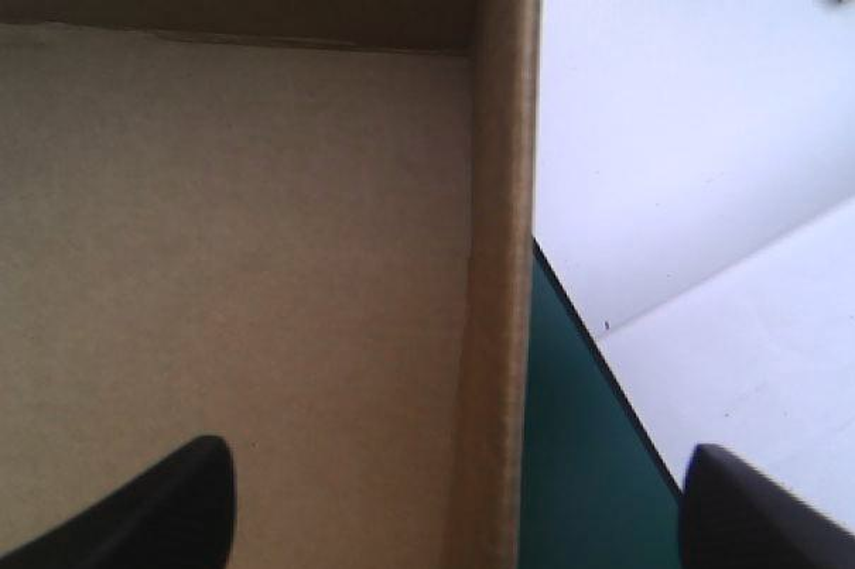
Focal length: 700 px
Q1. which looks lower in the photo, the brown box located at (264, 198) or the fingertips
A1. The fingertips are lower in the photo.

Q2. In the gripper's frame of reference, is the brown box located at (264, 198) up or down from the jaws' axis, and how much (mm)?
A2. Target offset 27 mm up.

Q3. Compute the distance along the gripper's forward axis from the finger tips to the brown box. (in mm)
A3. Close to 114 mm.

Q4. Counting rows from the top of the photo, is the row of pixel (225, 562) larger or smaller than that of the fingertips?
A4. The row number is larger for pixel (225, 562).

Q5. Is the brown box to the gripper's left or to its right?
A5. I'd say left.

